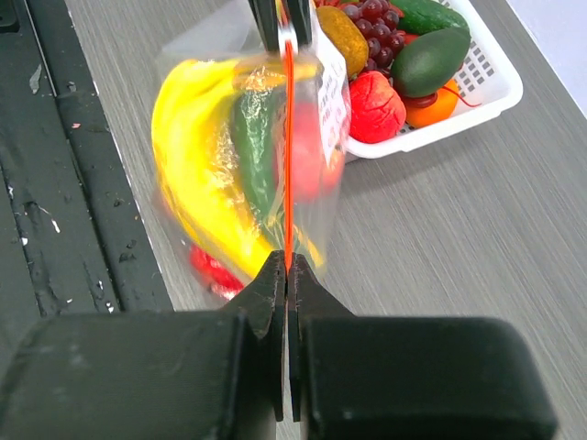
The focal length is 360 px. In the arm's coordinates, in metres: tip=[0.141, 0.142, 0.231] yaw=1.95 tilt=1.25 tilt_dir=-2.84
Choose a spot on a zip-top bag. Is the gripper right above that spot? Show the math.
Zip-top bag: at (221, 137)
Going straight down, the gripper lands at: (234, 316)
Error right in the image: about -0.032 m
Error up in the image: about 0.079 m
Image right, in the arm's axes = (cos(yaw), sin(yaw)) = (cos(1.95), sin(1.95)) = (-0.370, 0.929)
Image up, in the arm's axes = (-sin(yaw), cos(yaw)) = (-0.929, -0.370)
Move = error right * image right + error up * image up = -0.032 * (-0.370, 0.929) + 0.079 * (-0.929, -0.370) = (-0.062, -0.059) m
Target = tip + move = (0.141, 0.142) + (-0.062, -0.059) = (0.079, 0.083) m
Distance to move = sqrt((-0.062)^2 + (-0.059)^2) = 0.086 m
Lined up (within 0.02 m)? 0.086 >= 0.02, so no
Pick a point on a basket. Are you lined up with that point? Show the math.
Basket: at (477, 87)
Going straight down, the gripper lands at: (234, 316)
Error right in the image: about 0.273 m
Error up in the image: about 0.281 m
Image right, in the arm's axes = (cos(yaw), sin(yaw)) = (cos(1.95), sin(1.95)) = (-0.370, 0.929)
Image up, in the arm's axes = (-sin(yaw), cos(yaw)) = (-0.929, -0.370)
Move = error right * image right + error up * image up = 0.273 * (-0.370, 0.929) + 0.281 * (-0.929, -0.370) = (-0.362, 0.150) m
Target = tip + move = (0.141, 0.142) + (-0.362, 0.150) = (-0.221, 0.292) m
Distance to move = sqrt((-0.362)^2 + 0.150^2) = 0.392 m
Lined up (within 0.02 m)? 0.392 >= 0.02, so no
